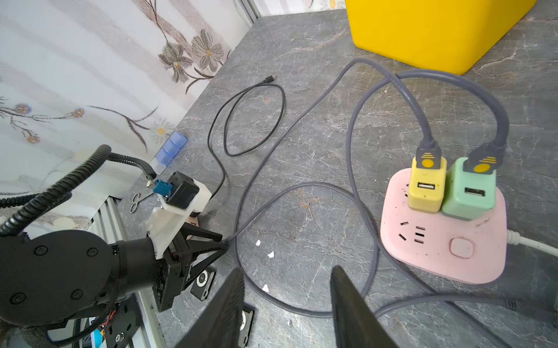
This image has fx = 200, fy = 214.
nearest pick (the spot at pixel [65, 17], the spot at pixel [266, 188]): the spot at pixel [266, 188]
distance from camera to the spot at pixel [321, 41]: 448 mm
3D dist the spot at pixel [440, 326] to the spot at pixel [78, 199]: 811 mm
